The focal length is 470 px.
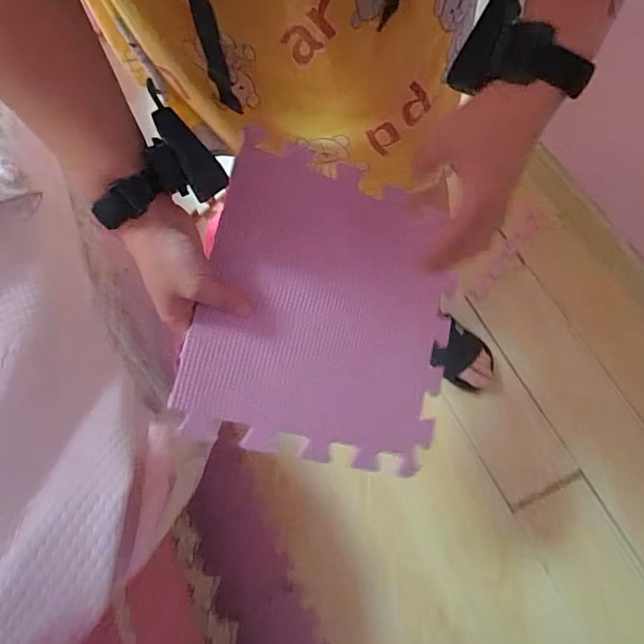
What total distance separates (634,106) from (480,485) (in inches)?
31.58

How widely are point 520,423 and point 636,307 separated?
34.3 cm

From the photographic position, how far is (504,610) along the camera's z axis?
820 millimetres

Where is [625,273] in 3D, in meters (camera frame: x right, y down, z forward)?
(0.634, -0.101, 0.988)

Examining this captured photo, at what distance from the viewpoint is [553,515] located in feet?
2.820

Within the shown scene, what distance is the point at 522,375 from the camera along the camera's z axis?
0.965 meters

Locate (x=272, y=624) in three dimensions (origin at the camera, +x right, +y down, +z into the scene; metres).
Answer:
(-0.089, 0.549, 0.861)

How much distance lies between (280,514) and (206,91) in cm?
75.8

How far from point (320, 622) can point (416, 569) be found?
200mm

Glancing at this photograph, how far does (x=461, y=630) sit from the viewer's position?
0.826m

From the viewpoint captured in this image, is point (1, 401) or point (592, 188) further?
point (592, 188)

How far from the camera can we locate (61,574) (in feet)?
1.460

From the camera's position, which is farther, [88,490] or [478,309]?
[478,309]

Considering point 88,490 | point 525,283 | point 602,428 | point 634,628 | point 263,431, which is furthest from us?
point 525,283

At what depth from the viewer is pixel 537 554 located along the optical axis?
33.08 inches

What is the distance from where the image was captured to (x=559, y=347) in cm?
97.3

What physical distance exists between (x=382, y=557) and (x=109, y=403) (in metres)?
0.591

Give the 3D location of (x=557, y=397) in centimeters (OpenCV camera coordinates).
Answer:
(46.5, 15.0, 93.8)

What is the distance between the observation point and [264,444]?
43.4 cm

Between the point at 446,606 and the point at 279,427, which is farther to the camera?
the point at 446,606

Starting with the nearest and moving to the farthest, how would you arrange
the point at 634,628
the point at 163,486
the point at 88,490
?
the point at 88,490 < the point at 163,486 < the point at 634,628

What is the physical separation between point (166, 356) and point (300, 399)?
34.4cm

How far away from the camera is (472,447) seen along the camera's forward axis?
931 mm
